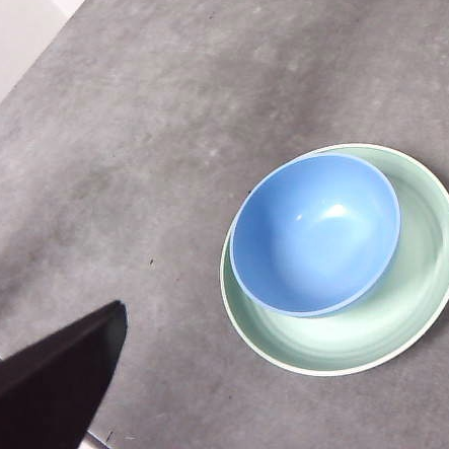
Would nudging the camera leftward bring the plate at <428, 256> closer to the middle of the view?
Answer:
No
Sweeping sideways from the photo's centre, which direction gets you to the edge without ever passing the bowl at <315, 232>, right or left?
Answer:
Left
